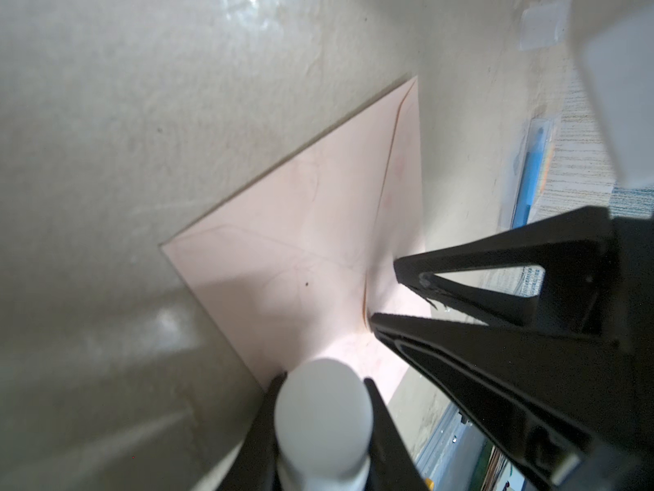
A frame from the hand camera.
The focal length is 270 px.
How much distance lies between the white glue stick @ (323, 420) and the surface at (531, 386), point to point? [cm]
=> 5.5 centimetres
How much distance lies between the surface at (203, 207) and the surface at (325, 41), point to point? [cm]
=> 5.5 centimetres
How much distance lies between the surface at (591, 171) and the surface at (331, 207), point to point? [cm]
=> 69.4 centimetres
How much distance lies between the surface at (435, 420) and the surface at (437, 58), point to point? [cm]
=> 30.4 centimetres
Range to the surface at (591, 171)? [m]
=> 0.540 metres
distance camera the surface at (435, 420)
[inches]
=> 11.4 inches
